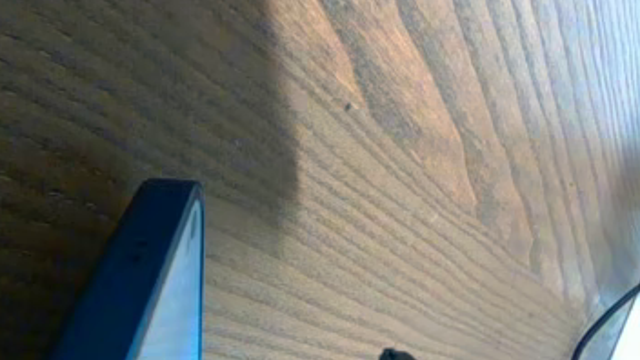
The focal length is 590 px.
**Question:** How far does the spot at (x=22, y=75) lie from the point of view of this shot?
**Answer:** about 2.7 inches

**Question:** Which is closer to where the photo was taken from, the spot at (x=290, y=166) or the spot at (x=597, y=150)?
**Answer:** the spot at (x=290, y=166)

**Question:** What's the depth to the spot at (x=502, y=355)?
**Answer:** about 11.2 inches

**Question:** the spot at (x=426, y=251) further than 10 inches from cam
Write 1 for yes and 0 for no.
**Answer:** 0

